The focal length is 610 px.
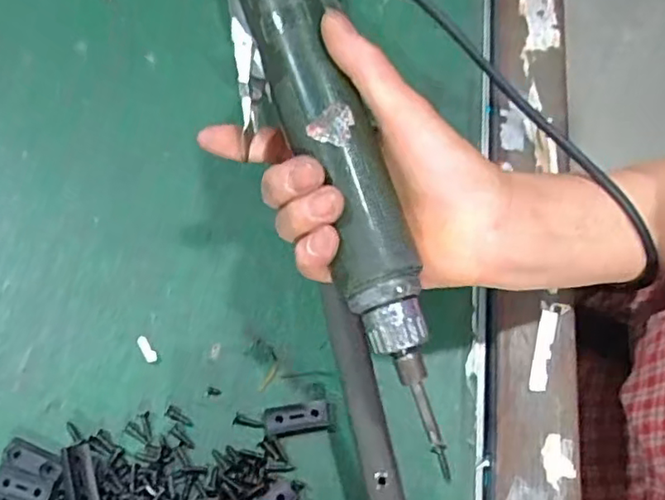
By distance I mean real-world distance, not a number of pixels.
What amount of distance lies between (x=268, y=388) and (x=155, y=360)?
6.8cm

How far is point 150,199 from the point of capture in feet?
1.28

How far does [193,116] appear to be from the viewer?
1.349 feet

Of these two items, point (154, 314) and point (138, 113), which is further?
point (138, 113)

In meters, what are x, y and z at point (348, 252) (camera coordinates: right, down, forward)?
(0.007, 0.001, 0.263)

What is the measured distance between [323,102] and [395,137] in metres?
0.04

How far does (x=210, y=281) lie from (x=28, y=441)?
13.3 centimetres

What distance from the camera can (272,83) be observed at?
0.940 feet

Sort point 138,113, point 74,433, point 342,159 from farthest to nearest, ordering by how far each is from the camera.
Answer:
point 138,113, point 74,433, point 342,159

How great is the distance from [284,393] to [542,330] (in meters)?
0.15

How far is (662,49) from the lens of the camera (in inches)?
60.77

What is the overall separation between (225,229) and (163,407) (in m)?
0.11

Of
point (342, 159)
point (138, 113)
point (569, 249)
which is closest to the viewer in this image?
point (342, 159)

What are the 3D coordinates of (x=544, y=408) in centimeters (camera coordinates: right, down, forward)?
(11.8, 8.8, 33.8)

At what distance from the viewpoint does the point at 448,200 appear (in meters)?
0.27

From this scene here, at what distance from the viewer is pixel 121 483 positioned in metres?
0.33

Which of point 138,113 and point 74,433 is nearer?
point 74,433

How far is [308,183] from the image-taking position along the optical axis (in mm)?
263

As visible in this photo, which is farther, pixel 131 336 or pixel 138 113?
pixel 138 113

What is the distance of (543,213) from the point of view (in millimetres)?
289

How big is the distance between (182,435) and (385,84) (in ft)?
0.72

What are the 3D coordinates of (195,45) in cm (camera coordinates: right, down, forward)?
(-9.7, -14.5, 43.2)

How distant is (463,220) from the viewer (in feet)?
0.90
